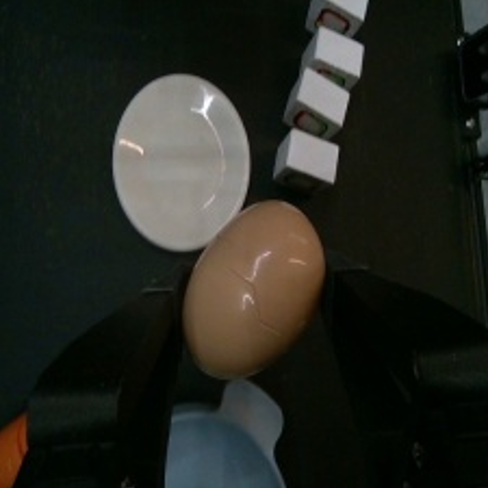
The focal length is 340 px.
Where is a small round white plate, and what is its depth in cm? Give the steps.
Location: (183, 159)
Edges: (113, 162), (248, 162)
Span in pixels = 248 − 113 = 135 px
Real span ≈ 10.1 cm
Distance from the camera = focal length × real span ÷ span in pixels = 340 × 10.1 ÷ 135 = 25.4 cm
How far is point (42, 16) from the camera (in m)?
0.256
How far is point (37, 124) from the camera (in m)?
0.247
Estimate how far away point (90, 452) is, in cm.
6.9
